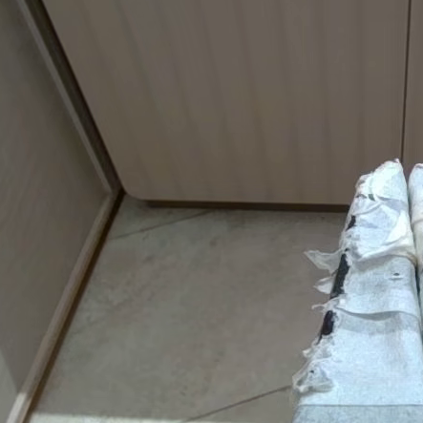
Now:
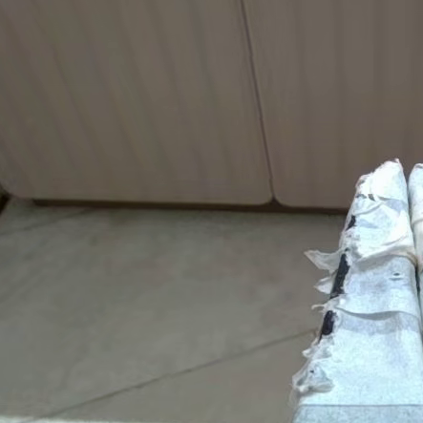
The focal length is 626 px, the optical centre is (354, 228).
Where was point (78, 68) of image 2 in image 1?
[228, 69]
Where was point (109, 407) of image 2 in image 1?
[257, 409]
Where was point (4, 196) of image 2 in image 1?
[119, 198]
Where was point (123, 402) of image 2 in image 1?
[271, 404]
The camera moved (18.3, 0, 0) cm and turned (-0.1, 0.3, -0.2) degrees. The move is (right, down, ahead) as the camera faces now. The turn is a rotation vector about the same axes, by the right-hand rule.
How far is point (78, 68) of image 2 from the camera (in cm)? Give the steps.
Same point in image 1: (228, 69)
Lens distortion: small
With the camera's turn undone = (228, 69) rotated by (0.1, -0.3, 0.2) degrees = (225, 67)
Shift in x = 225 - 78 = 147 px
Pixels from centre = 225 - 354 = -129 px
Depth = (focal length * move right - pixels from centre * move ahead) / shift = (626 * 18.3 - (-129) * 0) / 147 = (11455.8 - 0) / 147 = 11455.8 / 147 = 77.9 cm
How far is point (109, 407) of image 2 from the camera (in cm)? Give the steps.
Same point in image 1: (257, 409)
Lens distortion: small
With the camera's turn undone = (257, 409) rotated by (0.1, -0.3, 0.2) degrees = (253, 408)
Shift in x = 253 - 109 = 144 px
Pixels from centre = 253 - 354 = -101 px
Depth = (focal length * move right - pixels from centre * move ahead) / shift = (626 * 18.3 - (-101) * 0) / 144 = (11455.8 - 0) / 144 = 11455.8 / 144 = 79.6 cm
